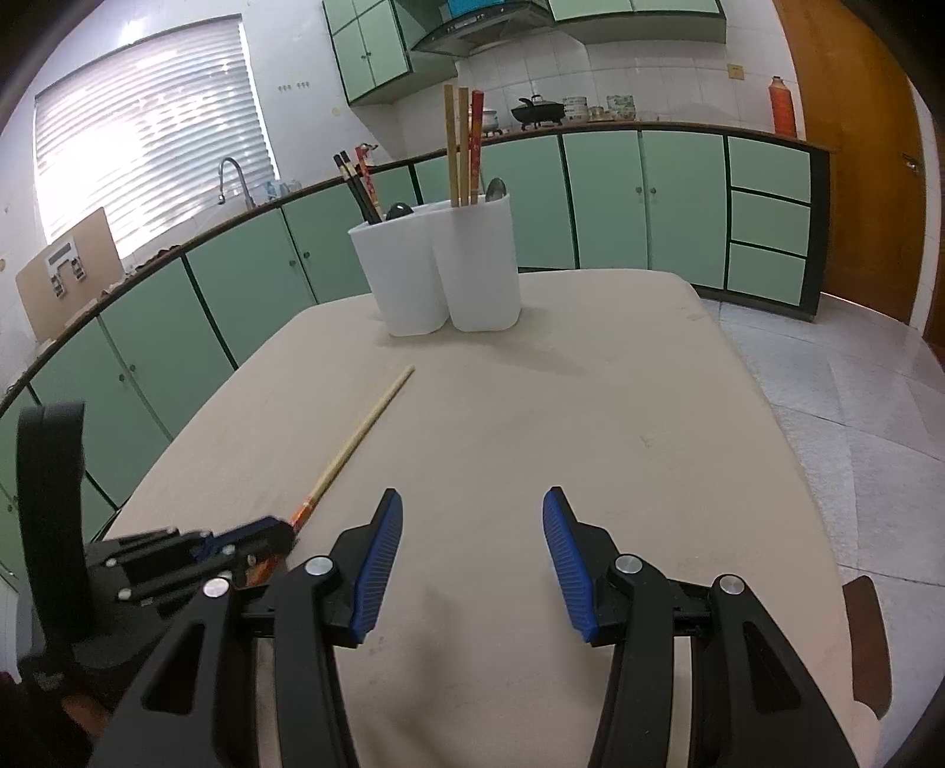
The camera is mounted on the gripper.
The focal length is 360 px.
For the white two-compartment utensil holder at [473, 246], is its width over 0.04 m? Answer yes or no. yes
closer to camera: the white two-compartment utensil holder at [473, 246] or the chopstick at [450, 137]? chopstick
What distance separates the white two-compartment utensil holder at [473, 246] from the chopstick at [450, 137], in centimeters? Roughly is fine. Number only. 9
